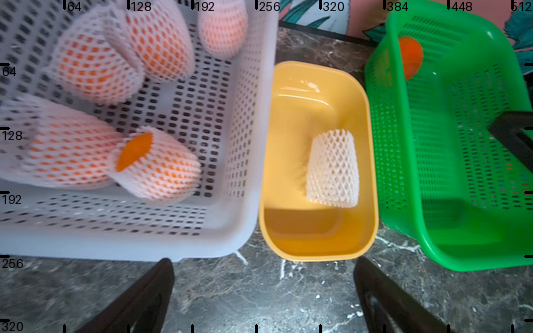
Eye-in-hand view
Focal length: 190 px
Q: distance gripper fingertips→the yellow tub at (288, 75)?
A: approx. 25.1 cm
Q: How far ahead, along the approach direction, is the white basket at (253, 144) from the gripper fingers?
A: approx. 11.2 cm
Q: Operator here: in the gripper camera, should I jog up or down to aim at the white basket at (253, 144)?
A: up
